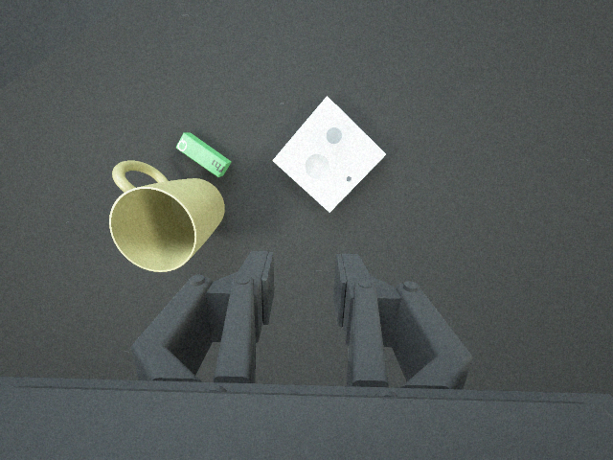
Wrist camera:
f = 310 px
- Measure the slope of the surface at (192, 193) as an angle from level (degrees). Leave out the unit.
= 86
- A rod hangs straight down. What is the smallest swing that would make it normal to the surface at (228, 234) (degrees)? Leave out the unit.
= 0
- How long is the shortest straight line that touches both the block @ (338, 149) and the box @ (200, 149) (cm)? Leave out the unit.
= 5
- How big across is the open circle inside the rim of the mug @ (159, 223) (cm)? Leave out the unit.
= 8
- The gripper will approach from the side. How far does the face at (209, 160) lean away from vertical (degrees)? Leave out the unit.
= 90
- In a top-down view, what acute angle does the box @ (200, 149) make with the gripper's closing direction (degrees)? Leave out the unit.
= 34
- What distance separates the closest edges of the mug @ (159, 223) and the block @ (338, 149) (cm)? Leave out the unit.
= 8
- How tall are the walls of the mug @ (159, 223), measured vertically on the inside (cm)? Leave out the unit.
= 10
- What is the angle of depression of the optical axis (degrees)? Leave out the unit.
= 72
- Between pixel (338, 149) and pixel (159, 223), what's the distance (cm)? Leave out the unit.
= 21
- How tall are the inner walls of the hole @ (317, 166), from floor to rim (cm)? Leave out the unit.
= 1
